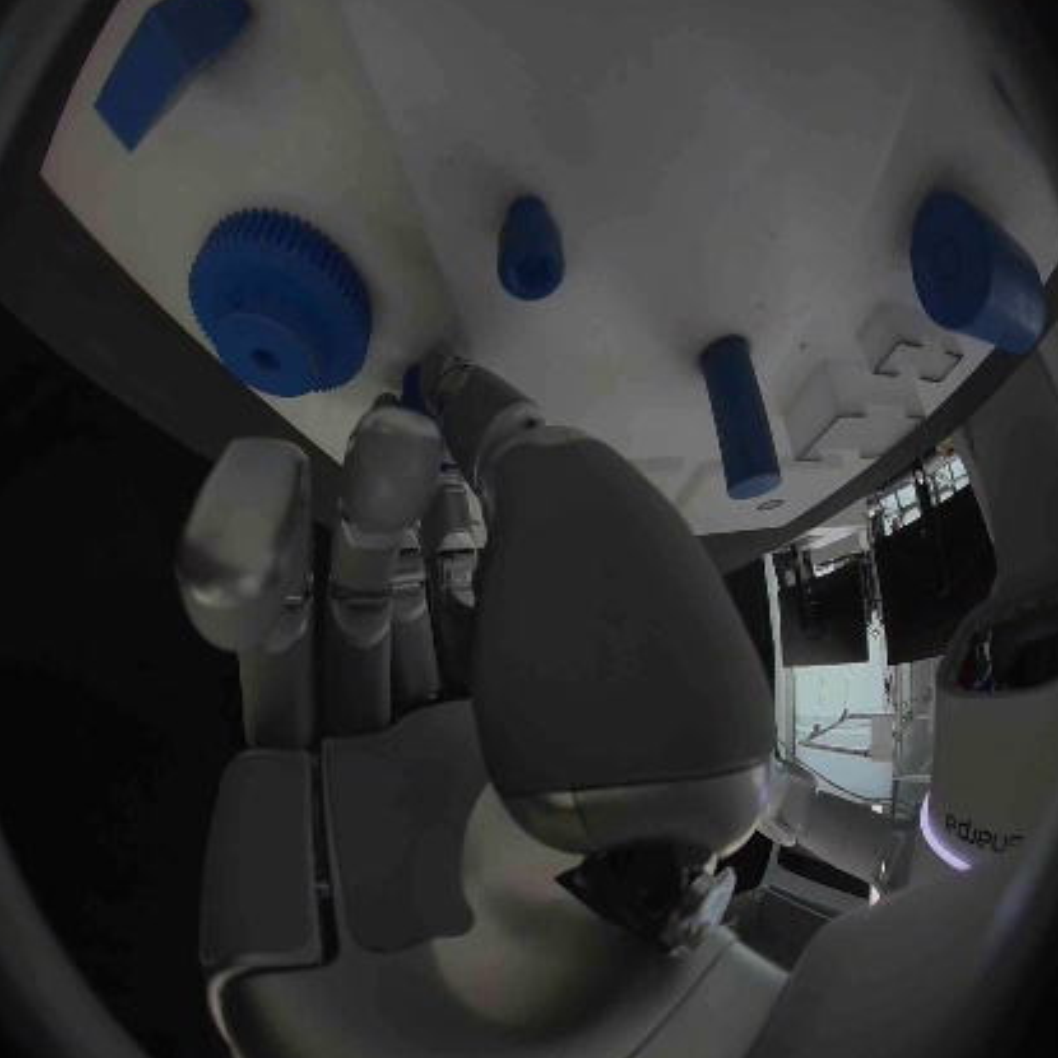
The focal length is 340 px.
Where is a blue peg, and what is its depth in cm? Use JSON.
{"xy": [526, 243], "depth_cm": 5.7}
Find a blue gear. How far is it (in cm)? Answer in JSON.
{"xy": [281, 302], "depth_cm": 7.8}
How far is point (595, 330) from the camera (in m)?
0.092
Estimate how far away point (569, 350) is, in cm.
10.1
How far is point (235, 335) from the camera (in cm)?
7.9
